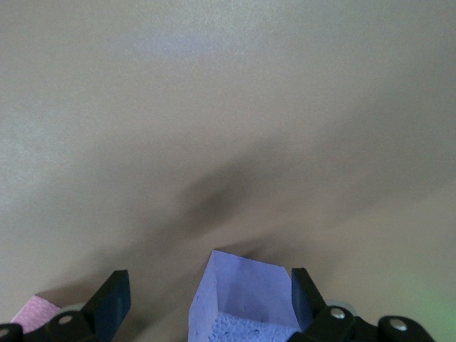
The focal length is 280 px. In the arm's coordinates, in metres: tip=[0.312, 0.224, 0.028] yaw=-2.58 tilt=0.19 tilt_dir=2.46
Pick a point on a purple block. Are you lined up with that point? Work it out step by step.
Purple block: at (241, 303)
Spot straight below the gripper: (210, 238)
Offset right in the image ≈ 0.018 m
Offset up in the image ≈ -0.017 m
Image right, in the arm's axes = (cos(yaw), sin(yaw)) = (cos(-2.58), sin(-2.58)) = (-0.846, -0.533)
Image up, in the arm's axes = (-sin(yaw), cos(yaw)) = (0.533, -0.846)
Move = offset right * image right + offset up * image up = 0.018 * (-0.846, -0.533) + (-0.017) * (0.533, -0.846) = (-0.024, 0.005) m
New position = tip + move = (0.312, 0.224) + (-0.024, 0.005) = (0.288, 0.229) m
Distance to move = sqrt((-0.024)^2 + 0.005^2) = 0.025 m
Lined up (within 0.02 m)? 0.025 >= 0.02, so no
